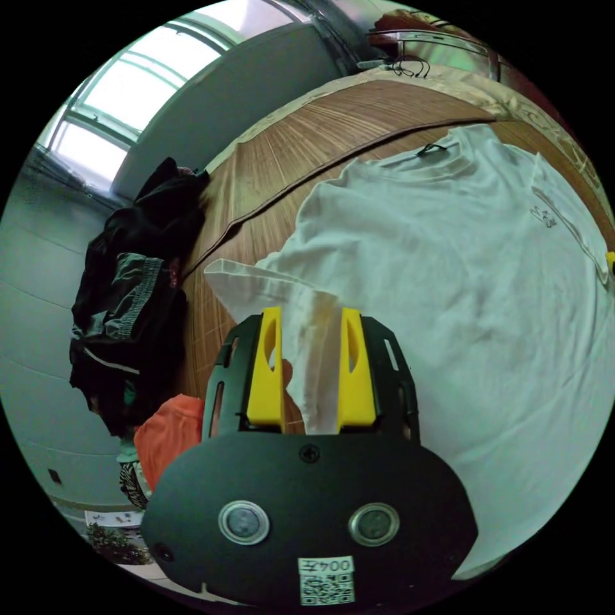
The camera sees the spot at pixel [455, 218] at a depth of 7.1 inches.
The estimated depth of the spot at pixel [364, 161] from the camera is 10.8 inches.
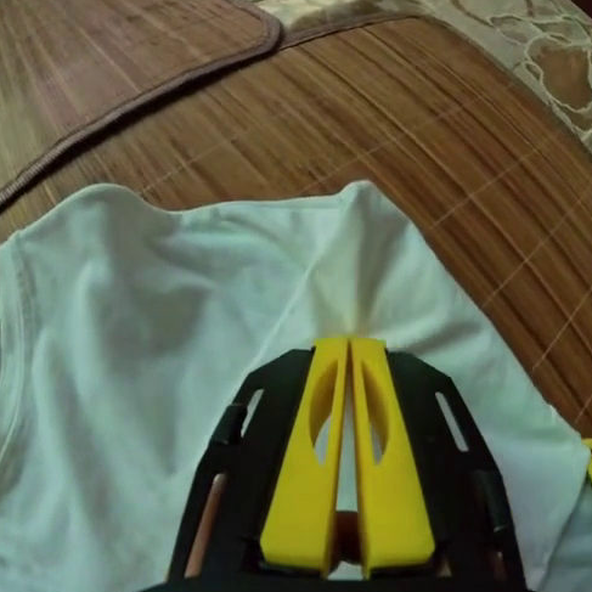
The camera sees the spot at pixel [52, 477] at a depth of 6.2 inches.
The estimated depth of the spot at pixel [286, 208] from the camera is 9.0 inches.
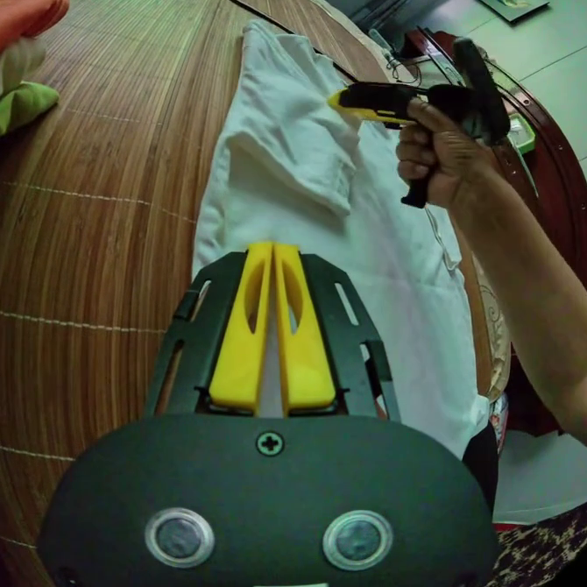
The camera sees the spot at pixel [231, 189] at a depth of 7.3 inches.
The estimated depth of the spot at pixel [305, 91] from the camera is 10.9 inches.
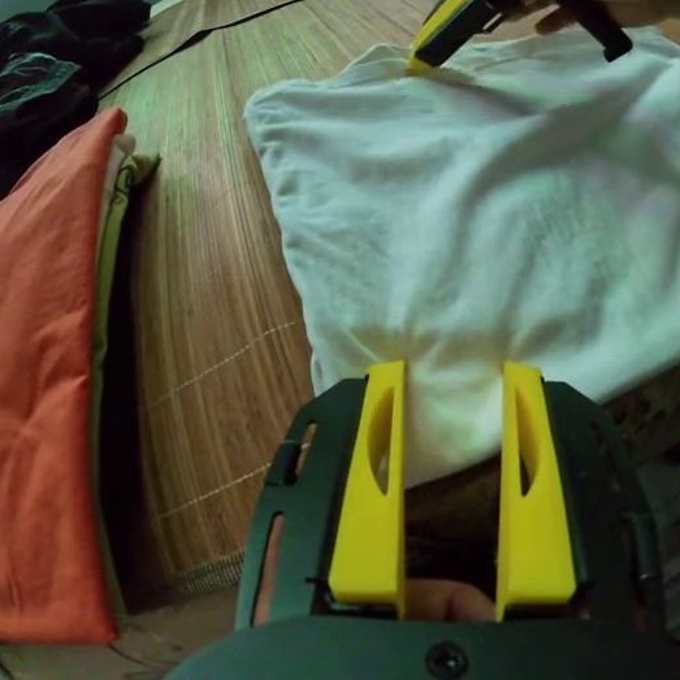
The camera sees the spot at pixel [472, 454] at a depth of 6.9 inches.
The estimated depth of the spot at pixel [216, 433] from the camera is 9.2 inches.
